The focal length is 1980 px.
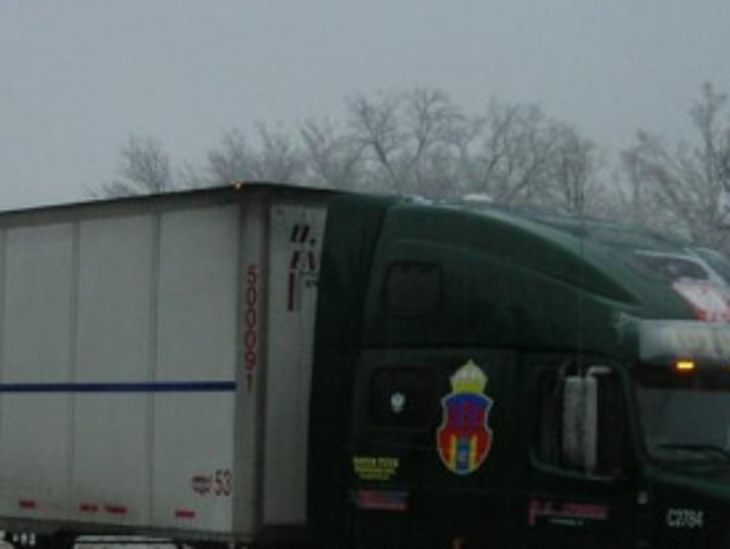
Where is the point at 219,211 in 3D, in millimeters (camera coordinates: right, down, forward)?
(-1153, -496, 15768)

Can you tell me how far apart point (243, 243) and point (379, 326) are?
53.2 inches

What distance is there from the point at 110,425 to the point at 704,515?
5854 millimetres

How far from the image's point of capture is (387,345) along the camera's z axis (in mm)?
14959

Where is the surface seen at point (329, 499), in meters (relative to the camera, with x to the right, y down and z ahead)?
(-0.28, 1.74, 15.27)

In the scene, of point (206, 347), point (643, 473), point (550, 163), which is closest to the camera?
point (643, 473)

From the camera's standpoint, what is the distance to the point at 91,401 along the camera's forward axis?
1683 cm

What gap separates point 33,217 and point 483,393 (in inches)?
212

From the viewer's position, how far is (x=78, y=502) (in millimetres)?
16850

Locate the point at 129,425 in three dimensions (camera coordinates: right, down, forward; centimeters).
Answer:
(-196, 125, 1636)

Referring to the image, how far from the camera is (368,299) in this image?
15203 millimetres

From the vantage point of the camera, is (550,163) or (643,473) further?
(550,163)

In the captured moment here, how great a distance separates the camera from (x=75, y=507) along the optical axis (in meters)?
16.9

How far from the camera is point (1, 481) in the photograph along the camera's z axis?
58.3 feet

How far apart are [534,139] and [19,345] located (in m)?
57.4

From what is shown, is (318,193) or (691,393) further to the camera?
(318,193)

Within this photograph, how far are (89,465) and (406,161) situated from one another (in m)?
57.7

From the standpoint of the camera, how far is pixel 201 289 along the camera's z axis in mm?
15851

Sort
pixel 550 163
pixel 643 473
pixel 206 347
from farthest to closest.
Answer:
pixel 550 163, pixel 206 347, pixel 643 473

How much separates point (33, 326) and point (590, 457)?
6.33 meters

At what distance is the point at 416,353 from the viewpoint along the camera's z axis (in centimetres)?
1474

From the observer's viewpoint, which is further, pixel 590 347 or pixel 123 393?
pixel 123 393

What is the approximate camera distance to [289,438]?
1557 centimetres
